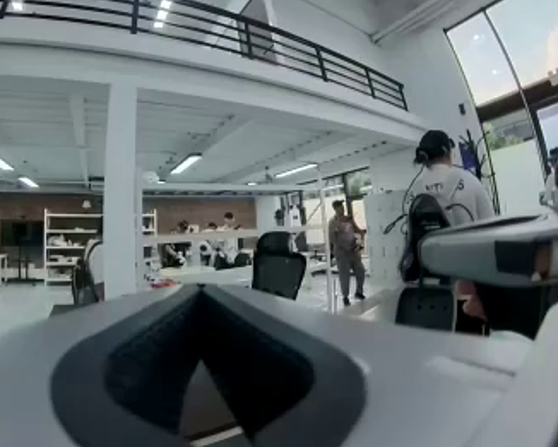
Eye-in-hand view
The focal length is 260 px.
depth of the spot at (91, 23)
Give it in meters. Return JSON. -> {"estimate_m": 1.39}
depth of the spot at (250, 83)
Give it in meters. Return JSON. -> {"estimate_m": 2.20}
depth of the spot at (146, 62)
Give it in meters. Return JSON. -> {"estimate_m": 1.56}
depth of the spot at (177, 101)
Give it in meters. Return JSON. -> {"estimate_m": 1.92}
depth of the spot at (108, 286)
Give it in meters. Return JSON. -> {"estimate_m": 1.46}
depth of the spot at (137, 218)
Give it in meters. Return JSON. -> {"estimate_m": 1.61}
What's the camera depth reading for the spot at (394, 74) (meters)? Return JSON. -> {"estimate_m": 5.05}
